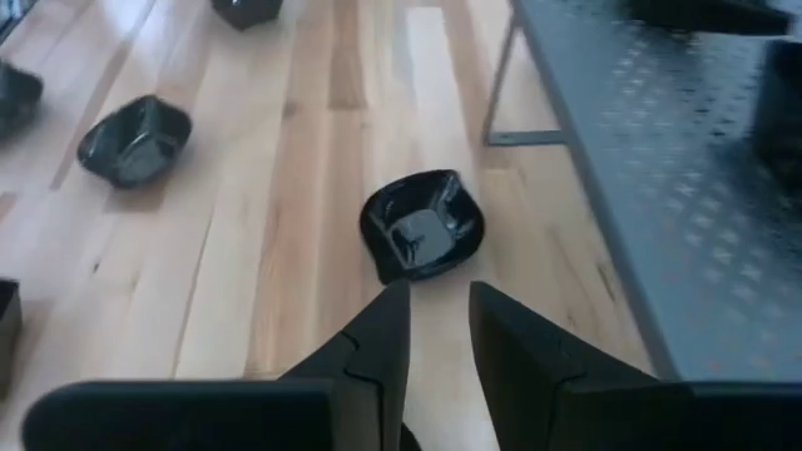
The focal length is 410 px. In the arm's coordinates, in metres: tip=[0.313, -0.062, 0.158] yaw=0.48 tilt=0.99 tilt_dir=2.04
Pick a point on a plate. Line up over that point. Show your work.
Plate: pixel (421, 228)
Where the gripper would land: (415, 422)
Gap right in the image ~ 0.006 m
Gap up in the image ~ 0.135 m
Image right, in the arm's axes = (cos(yaw), sin(yaw)) = (cos(0.48), sin(0.48)) = (0.887, 0.462)
Image up, in the arm's axes = (-sin(yaw), cos(yaw)) = (-0.462, 0.887)
Move = gap right * image right + gap up * image up = 0.006 * (0.887, 0.462) + 0.135 * (-0.462, 0.887) = (-0.057, 0.123) m
Target = tip + move = (0.313, -0.062) + (-0.057, 0.123) = (0.256, 0.061) m
Distance to move = sqrt((-0.057)**2 + 0.123**2) = 0.136 m
Lined up to begin with (within 0.02 m)? 0.136 >= 0.02, so no
